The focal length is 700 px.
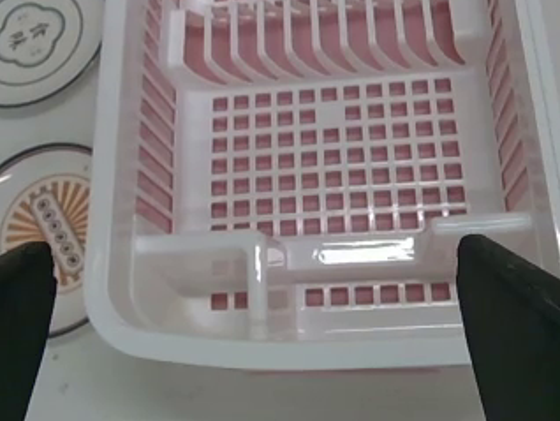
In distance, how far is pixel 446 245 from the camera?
479 millimetres

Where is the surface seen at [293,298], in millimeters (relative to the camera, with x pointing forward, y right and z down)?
(537, 10, 66)

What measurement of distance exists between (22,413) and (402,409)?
452 millimetres

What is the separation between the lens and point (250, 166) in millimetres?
606

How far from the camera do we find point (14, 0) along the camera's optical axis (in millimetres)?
714

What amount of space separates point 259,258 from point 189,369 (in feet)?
0.484

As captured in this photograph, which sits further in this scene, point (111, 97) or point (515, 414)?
point (111, 97)

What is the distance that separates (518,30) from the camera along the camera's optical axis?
0.468 meters

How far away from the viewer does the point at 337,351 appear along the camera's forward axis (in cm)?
41.4

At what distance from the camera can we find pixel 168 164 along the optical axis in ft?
1.912

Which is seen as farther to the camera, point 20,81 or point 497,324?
point 20,81

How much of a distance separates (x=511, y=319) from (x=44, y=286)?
0.299ft

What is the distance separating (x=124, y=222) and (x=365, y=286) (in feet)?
0.647

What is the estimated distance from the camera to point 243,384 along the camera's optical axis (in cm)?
57.0

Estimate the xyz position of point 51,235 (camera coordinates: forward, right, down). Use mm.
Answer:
(630, -206, 22)

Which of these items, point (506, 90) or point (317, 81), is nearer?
point (506, 90)

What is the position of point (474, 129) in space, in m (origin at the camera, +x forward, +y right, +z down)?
(0.581, 0.163, -0.068)

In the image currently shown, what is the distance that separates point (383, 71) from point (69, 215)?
0.310 metres

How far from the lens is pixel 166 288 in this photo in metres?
0.535

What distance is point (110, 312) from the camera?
450 millimetres

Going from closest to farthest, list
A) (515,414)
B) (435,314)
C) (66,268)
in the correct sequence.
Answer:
(515,414) → (435,314) → (66,268)

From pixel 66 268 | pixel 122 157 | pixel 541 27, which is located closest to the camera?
pixel 541 27

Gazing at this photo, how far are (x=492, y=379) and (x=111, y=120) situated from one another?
1.340ft
